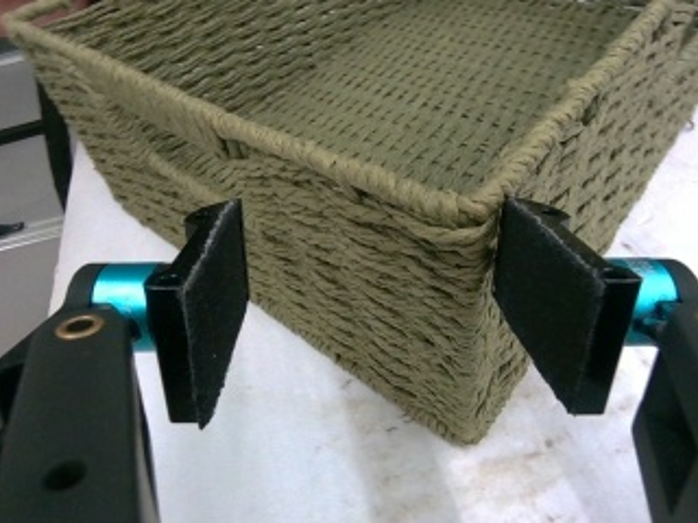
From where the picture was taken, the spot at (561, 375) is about 0.080 m away.
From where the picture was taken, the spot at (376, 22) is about 0.408 m away.
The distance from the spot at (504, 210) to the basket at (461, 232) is 0.010 m.
